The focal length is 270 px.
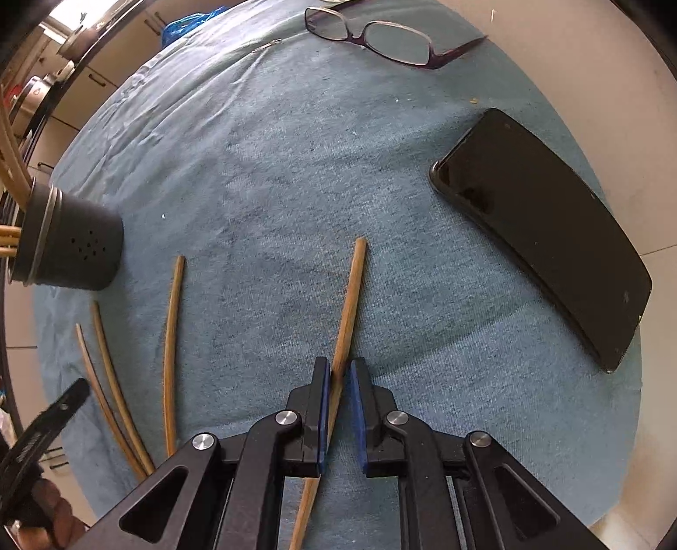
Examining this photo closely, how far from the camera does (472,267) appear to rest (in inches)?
4.76

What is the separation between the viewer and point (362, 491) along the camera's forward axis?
0.112m

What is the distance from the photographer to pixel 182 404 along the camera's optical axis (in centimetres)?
14.1

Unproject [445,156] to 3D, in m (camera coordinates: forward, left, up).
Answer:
(0.126, -0.057, 0.064)

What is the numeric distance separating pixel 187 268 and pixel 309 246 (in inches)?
3.25

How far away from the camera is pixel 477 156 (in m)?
0.121

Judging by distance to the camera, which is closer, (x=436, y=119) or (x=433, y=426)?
(x=433, y=426)

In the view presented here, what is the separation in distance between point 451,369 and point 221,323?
0.414ft

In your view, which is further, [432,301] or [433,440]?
[432,301]

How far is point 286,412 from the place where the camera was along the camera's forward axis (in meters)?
0.076

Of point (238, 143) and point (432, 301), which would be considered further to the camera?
point (238, 143)

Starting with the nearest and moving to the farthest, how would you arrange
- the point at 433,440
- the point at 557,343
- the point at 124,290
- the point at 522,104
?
the point at 433,440
the point at 557,343
the point at 522,104
the point at 124,290

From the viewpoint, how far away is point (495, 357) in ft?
0.367

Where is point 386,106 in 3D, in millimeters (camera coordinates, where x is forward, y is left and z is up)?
(143, -30, 106)

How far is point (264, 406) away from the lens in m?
0.131

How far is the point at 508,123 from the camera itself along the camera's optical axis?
0.118 meters

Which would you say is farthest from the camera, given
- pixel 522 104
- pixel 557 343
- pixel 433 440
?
pixel 522 104

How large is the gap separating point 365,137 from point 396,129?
2.0 centimetres

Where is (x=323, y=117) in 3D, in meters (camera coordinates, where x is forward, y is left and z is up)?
(0.149, 0.009, 0.100)

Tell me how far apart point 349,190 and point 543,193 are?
109 mm

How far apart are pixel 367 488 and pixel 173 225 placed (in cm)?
20.7

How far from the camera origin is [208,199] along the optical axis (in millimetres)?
157

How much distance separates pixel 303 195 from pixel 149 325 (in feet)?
0.459
